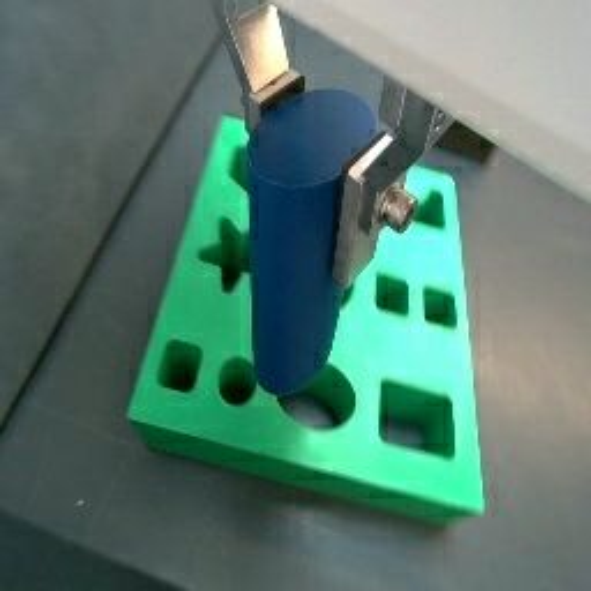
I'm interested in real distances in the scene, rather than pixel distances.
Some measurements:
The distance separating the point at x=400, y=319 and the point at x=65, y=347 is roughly 0.269 metres.
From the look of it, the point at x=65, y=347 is 0.292 metres from the camera.
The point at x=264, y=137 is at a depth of 0.124 metres.
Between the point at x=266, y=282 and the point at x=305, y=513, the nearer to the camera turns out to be the point at x=266, y=282.
